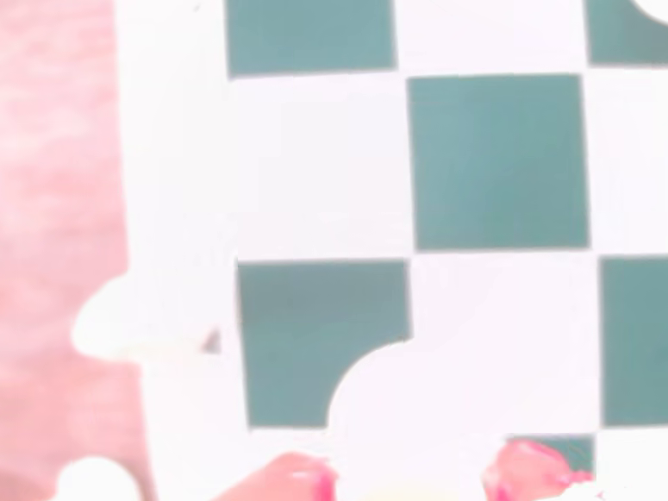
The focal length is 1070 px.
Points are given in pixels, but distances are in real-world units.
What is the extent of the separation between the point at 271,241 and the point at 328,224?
13mm

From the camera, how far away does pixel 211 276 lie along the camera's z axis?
228mm

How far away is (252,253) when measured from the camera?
0.226 meters

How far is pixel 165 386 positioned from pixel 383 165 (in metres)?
0.068

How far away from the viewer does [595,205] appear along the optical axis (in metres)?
0.213

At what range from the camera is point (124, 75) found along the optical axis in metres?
0.228

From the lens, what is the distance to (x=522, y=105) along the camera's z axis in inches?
8.41

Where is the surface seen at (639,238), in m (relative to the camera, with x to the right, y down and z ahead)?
(0.062, -0.003, 0.212)

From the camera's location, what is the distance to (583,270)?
0.702 ft

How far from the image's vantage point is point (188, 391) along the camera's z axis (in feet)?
0.759

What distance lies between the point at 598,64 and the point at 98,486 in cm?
14.2

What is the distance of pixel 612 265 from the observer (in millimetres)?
213

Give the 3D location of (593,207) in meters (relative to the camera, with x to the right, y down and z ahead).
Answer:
(0.053, -0.009, 0.213)

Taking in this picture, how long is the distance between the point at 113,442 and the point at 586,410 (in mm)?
106

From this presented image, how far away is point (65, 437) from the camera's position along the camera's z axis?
0.238m

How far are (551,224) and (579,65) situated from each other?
1.32 inches

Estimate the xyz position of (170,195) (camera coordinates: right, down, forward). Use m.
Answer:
(-0.035, -0.012, 0.228)

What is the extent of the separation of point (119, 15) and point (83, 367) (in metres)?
0.080
